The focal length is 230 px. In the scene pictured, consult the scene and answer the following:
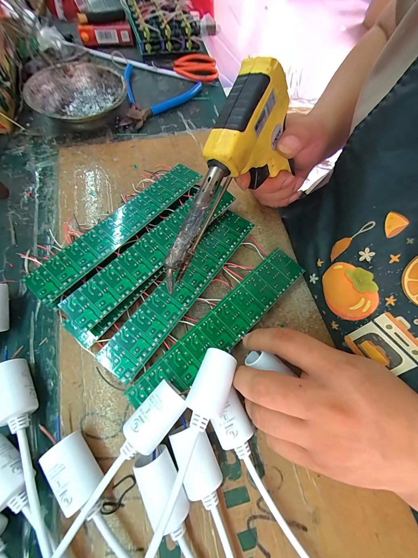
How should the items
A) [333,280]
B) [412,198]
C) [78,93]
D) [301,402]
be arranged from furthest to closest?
1. [78,93]
2. [333,280]
3. [412,198]
4. [301,402]

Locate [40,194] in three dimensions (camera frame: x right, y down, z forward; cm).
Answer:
(-20.9, -10.4, 28.5)

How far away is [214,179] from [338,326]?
0.17 meters

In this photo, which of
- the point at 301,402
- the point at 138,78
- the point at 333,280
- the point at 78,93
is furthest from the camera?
the point at 138,78

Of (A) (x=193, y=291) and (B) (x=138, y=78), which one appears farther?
(B) (x=138, y=78)

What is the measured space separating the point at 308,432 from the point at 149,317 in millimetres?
149

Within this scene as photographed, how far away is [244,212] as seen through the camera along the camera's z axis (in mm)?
288

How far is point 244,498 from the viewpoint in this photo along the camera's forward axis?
179mm

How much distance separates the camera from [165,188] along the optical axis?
0.26m

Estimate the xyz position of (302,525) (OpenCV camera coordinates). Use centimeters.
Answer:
(7.0, 18.6, 17.4)

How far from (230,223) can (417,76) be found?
17.4cm

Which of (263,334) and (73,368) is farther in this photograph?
(73,368)

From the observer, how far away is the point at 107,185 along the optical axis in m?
0.29

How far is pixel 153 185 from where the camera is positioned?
10.19 inches

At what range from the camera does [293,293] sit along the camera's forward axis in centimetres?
24.8

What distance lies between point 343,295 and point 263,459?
0.15 m

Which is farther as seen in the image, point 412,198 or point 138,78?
point 138,78

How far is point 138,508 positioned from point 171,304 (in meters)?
0.16

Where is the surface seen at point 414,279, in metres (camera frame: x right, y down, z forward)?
(0.149, 0.000, 0.168)

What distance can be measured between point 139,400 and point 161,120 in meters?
0.38

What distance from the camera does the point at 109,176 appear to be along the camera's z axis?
29.8 cm

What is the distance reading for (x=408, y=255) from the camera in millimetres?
169

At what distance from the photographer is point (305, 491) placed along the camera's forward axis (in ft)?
0.60
